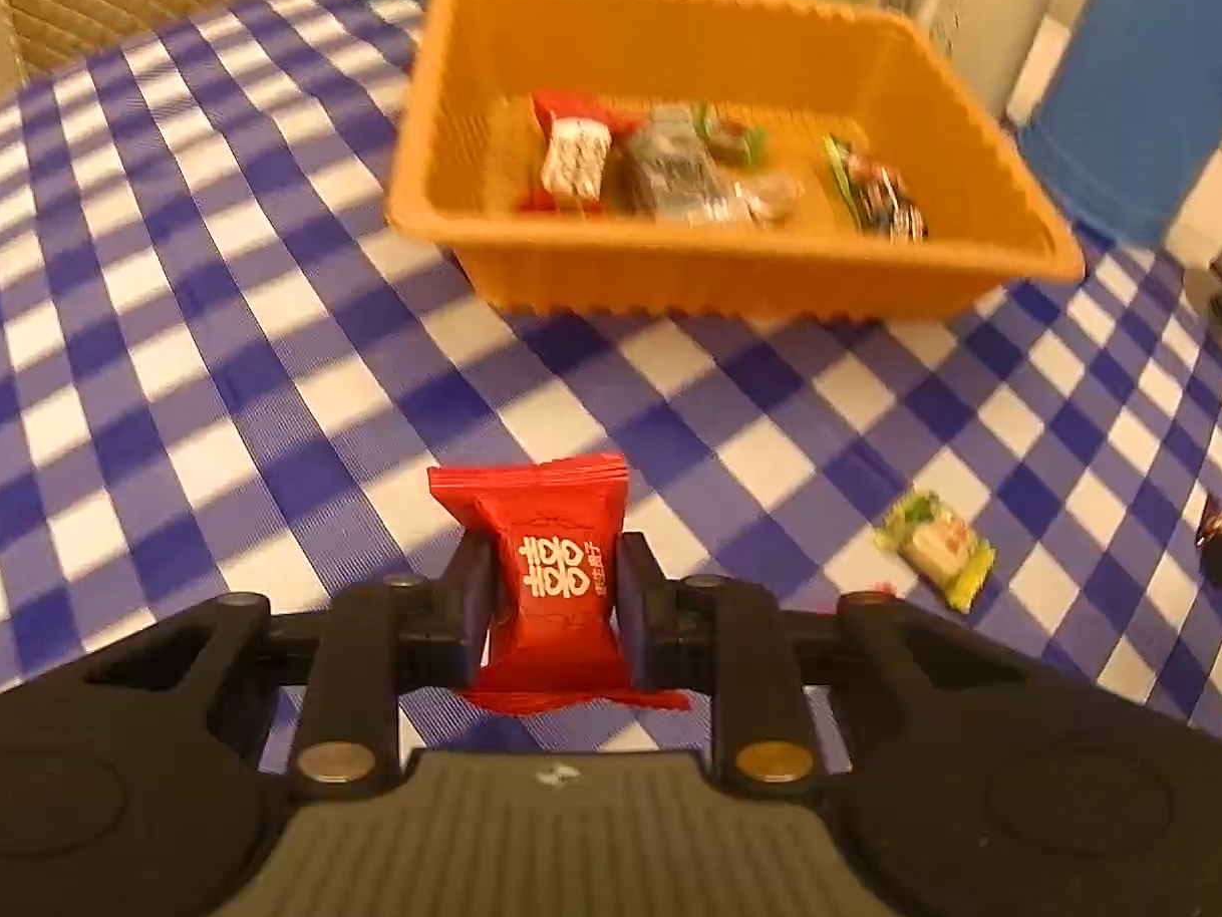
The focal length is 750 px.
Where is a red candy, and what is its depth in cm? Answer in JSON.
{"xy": [556, 517], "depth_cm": 13.9}
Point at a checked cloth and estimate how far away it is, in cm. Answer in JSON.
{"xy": [115, 353], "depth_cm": 26.8}
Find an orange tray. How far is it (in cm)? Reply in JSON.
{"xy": [802, 68], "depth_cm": 38.3}
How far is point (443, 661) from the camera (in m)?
0.092
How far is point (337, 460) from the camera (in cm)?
24.8
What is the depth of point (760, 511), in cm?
24.8
